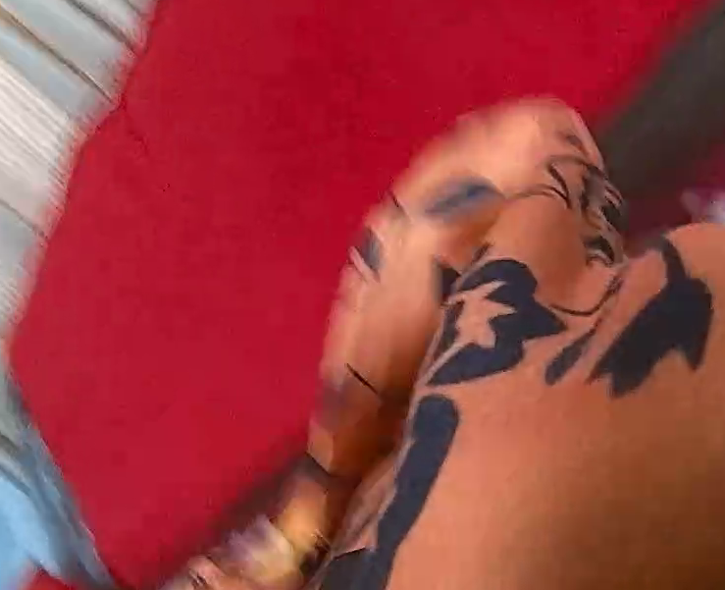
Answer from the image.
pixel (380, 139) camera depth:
457 mm.
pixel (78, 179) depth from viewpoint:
732 mm.
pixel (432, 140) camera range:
429 mm.
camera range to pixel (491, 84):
398 mm.
